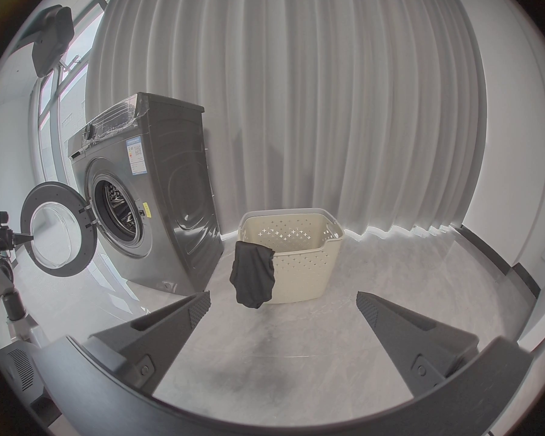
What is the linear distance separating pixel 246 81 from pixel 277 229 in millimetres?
795

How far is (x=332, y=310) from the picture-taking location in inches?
23.96

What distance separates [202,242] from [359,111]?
3.588 ft

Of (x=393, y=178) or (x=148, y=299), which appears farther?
(x=393, y=178)

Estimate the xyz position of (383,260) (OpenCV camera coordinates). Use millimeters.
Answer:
(695, 273, 839)

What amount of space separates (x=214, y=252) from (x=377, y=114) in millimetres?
1240

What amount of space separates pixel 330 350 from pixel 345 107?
115.9 cm

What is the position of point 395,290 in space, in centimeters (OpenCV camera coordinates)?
(62.8, 38.2, 63.7)

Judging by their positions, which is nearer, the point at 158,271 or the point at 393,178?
the point at 158,271

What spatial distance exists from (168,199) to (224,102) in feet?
2.19

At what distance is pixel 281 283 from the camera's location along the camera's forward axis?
23.09 inches

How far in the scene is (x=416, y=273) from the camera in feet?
2.31

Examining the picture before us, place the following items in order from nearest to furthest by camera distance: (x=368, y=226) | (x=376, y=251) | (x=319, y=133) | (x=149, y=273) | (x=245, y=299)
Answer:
1. (x=245, y=299)
2. (x=149, y=273)
3. (x=319, y=133)
4. (x=376, y=251)
5. (x=368, y=226)

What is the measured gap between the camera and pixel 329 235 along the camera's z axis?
657 millimetres

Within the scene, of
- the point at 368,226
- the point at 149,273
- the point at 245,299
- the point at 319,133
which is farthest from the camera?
the point at 368,226

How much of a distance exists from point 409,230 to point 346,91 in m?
1.16

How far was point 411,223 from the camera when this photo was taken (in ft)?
3.32

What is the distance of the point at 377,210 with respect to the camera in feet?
3.34

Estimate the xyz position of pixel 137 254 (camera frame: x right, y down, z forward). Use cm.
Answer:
(-60.6, 16.7, 57.2)

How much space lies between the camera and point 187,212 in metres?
0.60

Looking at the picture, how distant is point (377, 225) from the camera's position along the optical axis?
1.08 metres

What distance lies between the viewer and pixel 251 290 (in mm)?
514

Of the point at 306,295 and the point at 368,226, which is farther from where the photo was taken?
the point at 368,226
